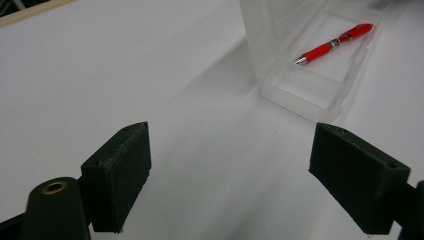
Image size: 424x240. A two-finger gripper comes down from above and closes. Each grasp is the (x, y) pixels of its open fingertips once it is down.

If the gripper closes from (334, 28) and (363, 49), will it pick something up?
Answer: Yes

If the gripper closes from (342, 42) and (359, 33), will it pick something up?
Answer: No

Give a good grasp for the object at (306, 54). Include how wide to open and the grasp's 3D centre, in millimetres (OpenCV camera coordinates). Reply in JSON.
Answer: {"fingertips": [[326, 38], [348, 51]], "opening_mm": 33, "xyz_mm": [156, -94, 270]}

